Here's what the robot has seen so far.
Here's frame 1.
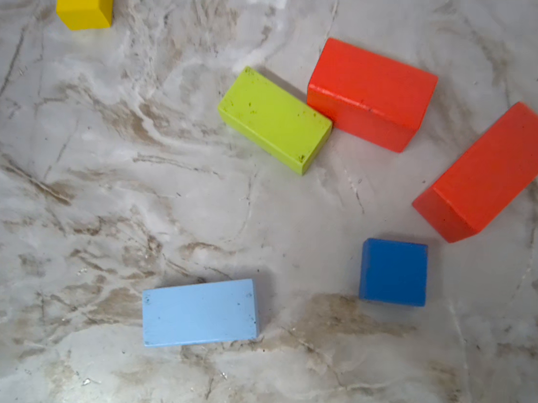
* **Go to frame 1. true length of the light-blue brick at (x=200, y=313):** 6.1 cm.
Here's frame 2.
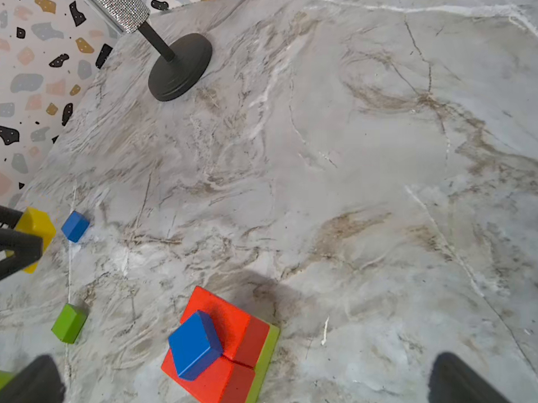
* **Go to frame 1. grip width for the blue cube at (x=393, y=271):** 3.3 cm.
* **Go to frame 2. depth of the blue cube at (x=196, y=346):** 25.4 cm.
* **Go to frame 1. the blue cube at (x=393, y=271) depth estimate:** 16.6 cm.
